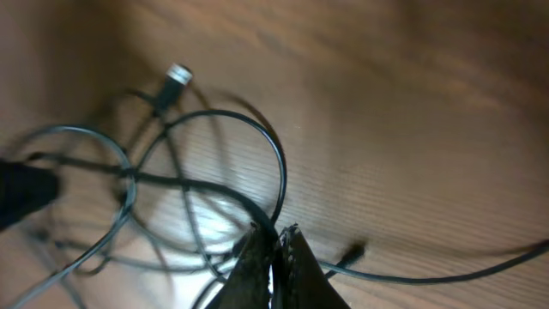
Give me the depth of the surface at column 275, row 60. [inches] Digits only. 8.5
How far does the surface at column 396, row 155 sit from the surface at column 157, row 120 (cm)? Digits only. 19.4
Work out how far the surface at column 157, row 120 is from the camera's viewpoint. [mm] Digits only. 230
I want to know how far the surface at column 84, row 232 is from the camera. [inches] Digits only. 9.6
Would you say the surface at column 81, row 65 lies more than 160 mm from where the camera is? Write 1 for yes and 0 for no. 1
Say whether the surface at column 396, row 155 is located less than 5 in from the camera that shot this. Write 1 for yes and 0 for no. 0
